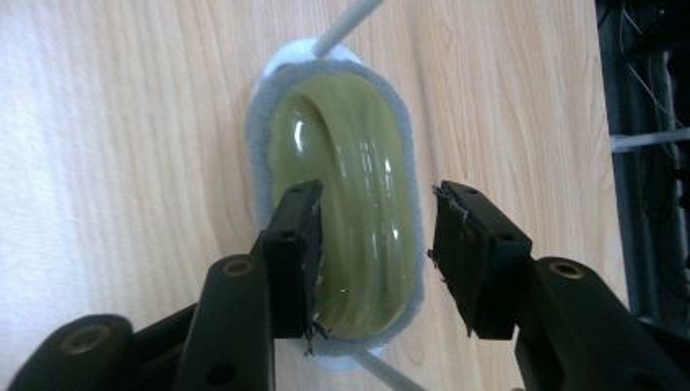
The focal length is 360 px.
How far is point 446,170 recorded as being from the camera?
0.245 m

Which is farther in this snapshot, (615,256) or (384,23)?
(615,256)

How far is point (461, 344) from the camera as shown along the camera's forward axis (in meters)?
0.247

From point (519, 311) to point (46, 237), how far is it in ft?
0.586

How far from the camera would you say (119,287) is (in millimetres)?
159

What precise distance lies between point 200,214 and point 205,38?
0.089 metres

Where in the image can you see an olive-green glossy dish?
[358, 171]

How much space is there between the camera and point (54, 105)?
151 millimetres

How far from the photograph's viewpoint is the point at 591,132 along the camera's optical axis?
0.323 metres

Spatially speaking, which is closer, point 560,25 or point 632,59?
point 560,25

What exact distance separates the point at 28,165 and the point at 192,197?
0.212 feet

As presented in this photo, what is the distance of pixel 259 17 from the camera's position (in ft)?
0.625

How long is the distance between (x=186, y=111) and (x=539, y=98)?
269 mm

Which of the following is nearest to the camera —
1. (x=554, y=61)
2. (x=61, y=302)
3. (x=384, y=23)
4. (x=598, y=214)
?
(x=61, y=302)

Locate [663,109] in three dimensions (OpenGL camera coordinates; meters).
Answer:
(1.535, 0.410, -1.692)

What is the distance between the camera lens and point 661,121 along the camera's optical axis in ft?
5.654

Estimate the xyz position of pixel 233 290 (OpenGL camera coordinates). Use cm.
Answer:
(-2.0, -1.7, -6.2)

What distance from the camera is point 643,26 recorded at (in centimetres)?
163.3
